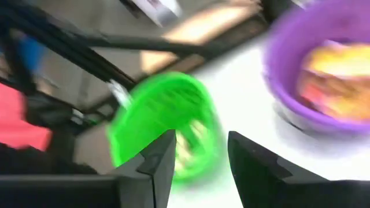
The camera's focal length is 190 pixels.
### How much reach is still needed along the approach axis to get level with the green bucket seen at column 162, row 121?
Roughly 22.6 centimeters.

### What left-right shift would put the TCP in line with the green bucket seen at column 162, row 121?
5.5 centimeters left.

